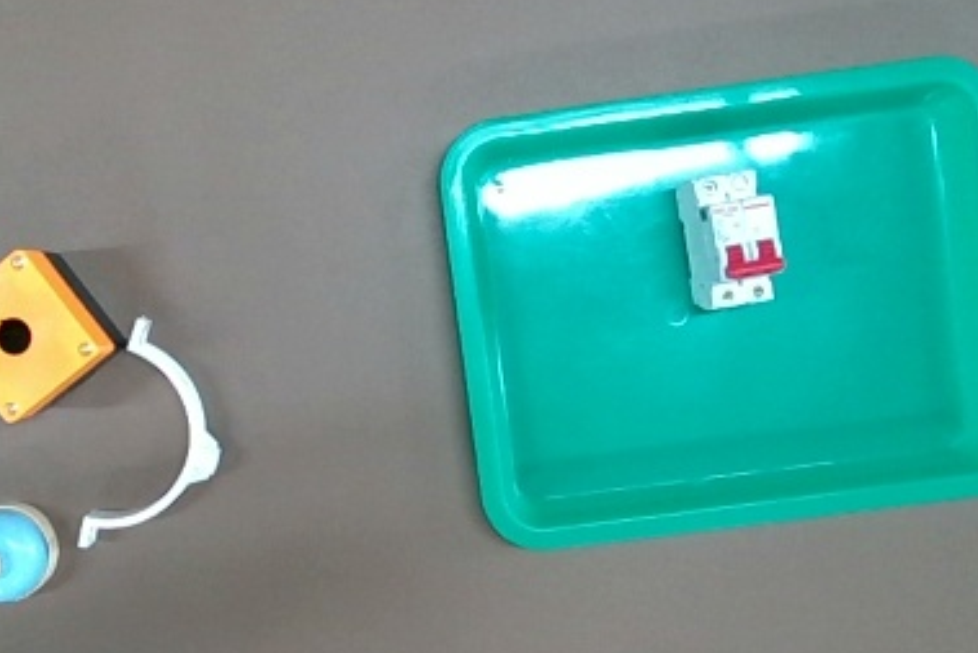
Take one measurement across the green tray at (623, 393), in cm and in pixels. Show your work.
True span ≈ 26.5 cm
Edges: (712, 88), (769, 523)
Span in pixels = √((769 - 712)² + (523 - 88)²) = 439 px
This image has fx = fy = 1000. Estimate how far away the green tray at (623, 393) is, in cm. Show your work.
Distance = focal length × true span / span in pixels = 1000 × 26.5 / 439 = 60.4 cm
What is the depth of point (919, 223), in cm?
61.4
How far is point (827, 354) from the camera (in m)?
0.623
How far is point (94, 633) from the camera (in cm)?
65.9
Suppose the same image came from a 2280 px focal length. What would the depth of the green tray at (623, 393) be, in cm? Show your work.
Distance = focal length × true span / span in pixels = 2280 × 26.5 / 439 = 137.6 cm
